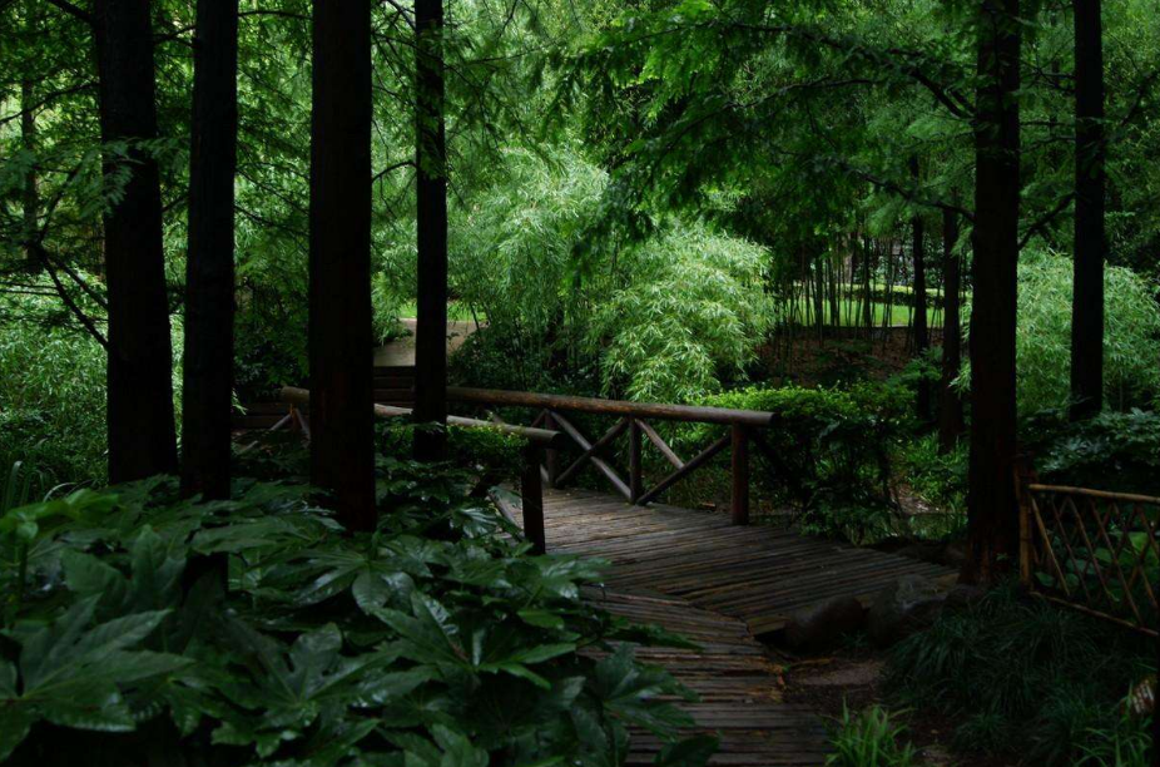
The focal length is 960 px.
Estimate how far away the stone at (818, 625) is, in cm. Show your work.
Edges: (783, 644), (864, 607)
Actual size ~ 41.3 cm
Size in the image = sqrt((864 - 783)**2 + (644 - 607)**2) = 89 px
Depth = focal length * actual size / size in the image = 960 * 41.3 / 89 = 445.5 cm
